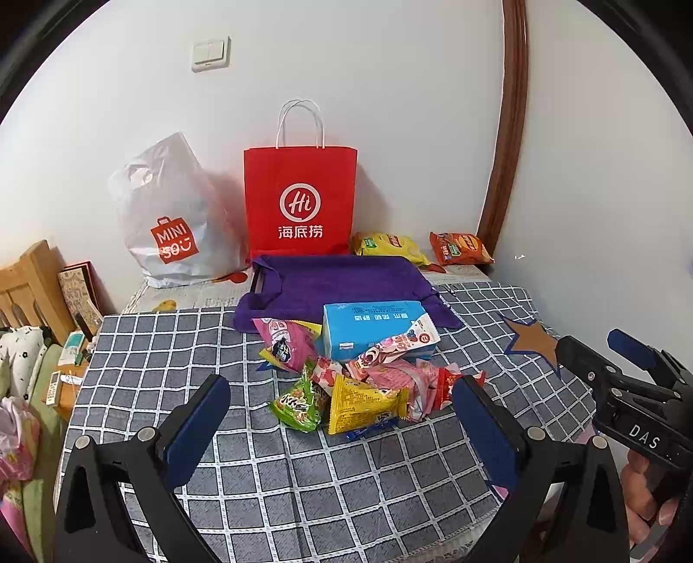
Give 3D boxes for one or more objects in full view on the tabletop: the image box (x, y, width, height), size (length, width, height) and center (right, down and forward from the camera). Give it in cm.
green candy bag: [269, 359, 60, 73], [5.5, 5.5, 4.5], [-5.0, 14.1, 27.4] cm

